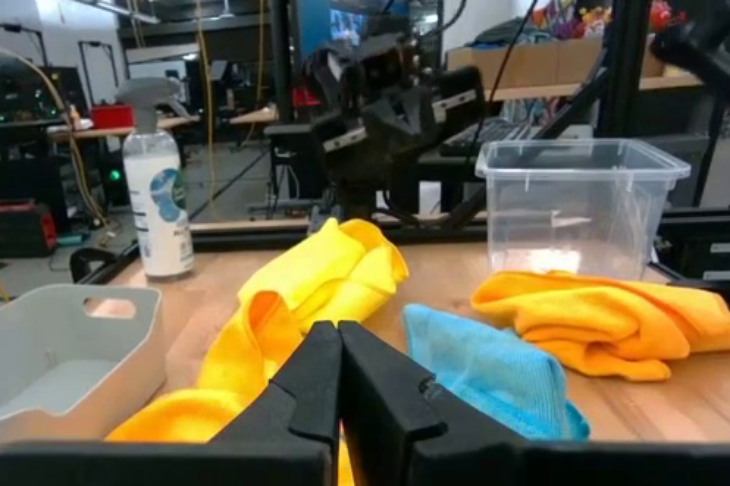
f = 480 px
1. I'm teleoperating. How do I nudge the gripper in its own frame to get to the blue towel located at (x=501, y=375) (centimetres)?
12.1 cm right; 11.1 cm down; 16.4 cm forward.
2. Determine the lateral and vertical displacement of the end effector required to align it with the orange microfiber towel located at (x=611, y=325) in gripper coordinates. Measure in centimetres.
24.3 cm right; 11.6 cm down.
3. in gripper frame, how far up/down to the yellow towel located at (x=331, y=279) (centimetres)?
13.1 cm down.
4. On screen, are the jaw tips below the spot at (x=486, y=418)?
No.
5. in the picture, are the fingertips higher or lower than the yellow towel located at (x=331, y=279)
Lower.
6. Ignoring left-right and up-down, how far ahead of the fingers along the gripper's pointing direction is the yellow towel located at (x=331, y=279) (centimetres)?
38.3 cm.
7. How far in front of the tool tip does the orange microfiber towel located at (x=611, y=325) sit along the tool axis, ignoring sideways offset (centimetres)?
24.5 cm.
